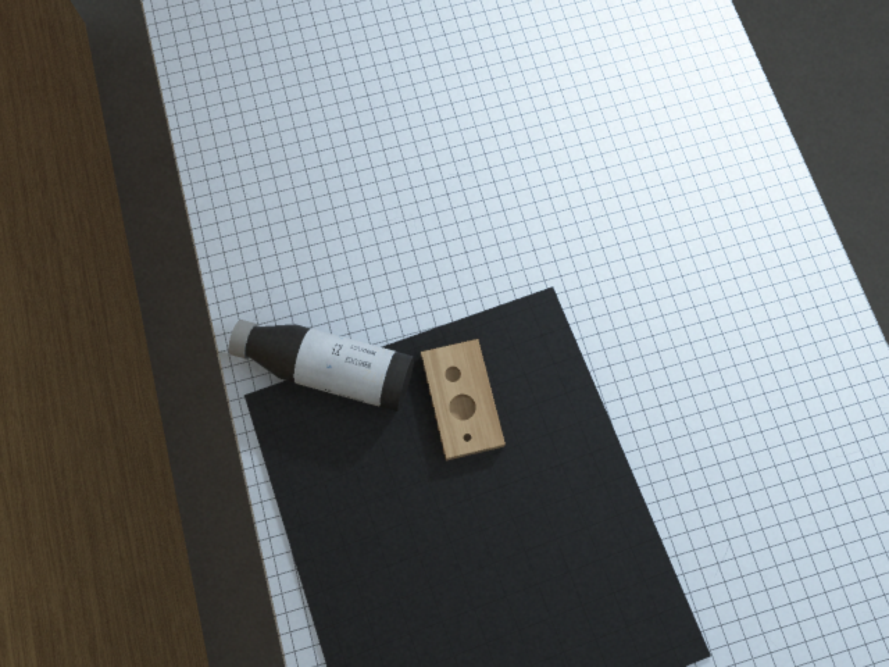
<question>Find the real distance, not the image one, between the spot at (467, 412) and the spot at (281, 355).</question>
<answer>156 millimetres.</answer>
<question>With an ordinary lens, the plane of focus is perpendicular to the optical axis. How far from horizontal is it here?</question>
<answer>16 deg.</answer>
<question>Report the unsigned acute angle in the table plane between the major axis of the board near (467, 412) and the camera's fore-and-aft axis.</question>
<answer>14 deg.</answer>
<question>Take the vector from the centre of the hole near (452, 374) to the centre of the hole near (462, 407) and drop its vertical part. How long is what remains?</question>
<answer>28 millimetres.</answer>
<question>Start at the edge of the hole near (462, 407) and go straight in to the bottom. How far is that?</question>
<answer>11 millimetres.</answer>
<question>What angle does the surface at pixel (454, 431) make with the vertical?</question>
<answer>89 deg.</answer>
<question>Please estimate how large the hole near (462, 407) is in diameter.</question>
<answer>21 millimetres.</answer>
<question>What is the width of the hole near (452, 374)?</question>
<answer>13 millimetres.</answer>
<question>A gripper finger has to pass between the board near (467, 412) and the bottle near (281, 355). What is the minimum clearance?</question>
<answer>8 millimetres.</answer>
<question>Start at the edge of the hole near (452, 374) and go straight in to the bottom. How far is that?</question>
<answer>8 millimetres.</answer>
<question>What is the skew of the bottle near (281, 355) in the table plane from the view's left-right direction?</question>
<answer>16 deg.</answer>
